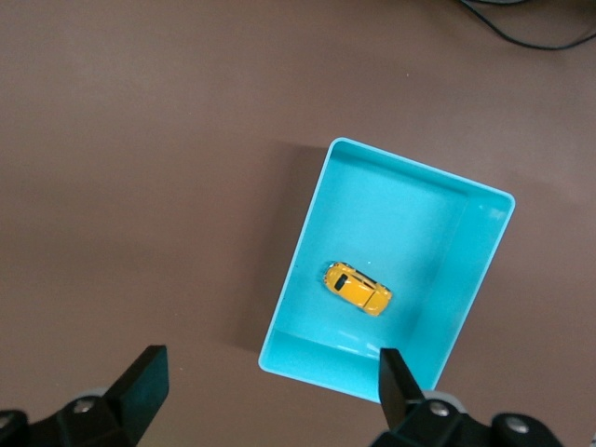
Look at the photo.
(1) Looking at this picture, how long is the yellow beetle car?
Solution: 103 mm
(2) The yellow beetle car — how wide is it in reality?
Solution: 46 mm
(3) how far is the yellow beetle car at pixel (348,283) from the turquoise bin at pixel (419,227) in real life
Solution: 138 mm
